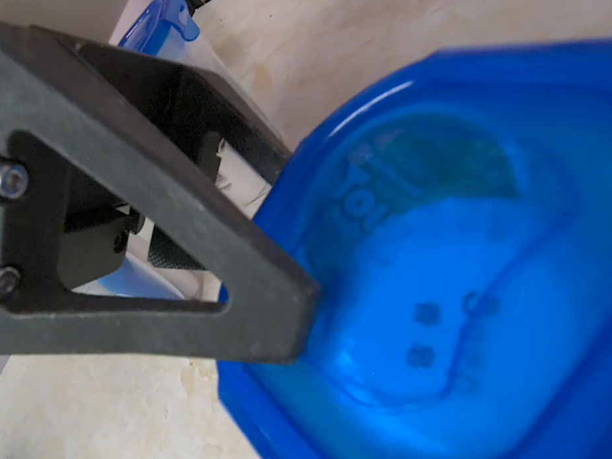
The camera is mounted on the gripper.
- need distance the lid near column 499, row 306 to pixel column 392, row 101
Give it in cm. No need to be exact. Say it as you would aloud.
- four centimetres
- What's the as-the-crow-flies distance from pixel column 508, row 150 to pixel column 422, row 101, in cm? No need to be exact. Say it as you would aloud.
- two centimetres
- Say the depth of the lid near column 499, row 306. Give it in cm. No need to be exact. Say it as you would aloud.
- nine centimetres
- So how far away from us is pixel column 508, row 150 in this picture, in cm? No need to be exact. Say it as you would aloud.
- nine centimetres
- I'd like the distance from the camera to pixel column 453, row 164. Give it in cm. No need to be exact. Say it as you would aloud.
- ten centimetres
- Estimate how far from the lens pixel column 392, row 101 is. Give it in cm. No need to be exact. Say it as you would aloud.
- ten centimetres
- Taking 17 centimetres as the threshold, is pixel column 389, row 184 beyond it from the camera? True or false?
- false
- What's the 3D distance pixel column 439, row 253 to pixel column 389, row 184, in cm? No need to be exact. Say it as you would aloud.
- two centimetres
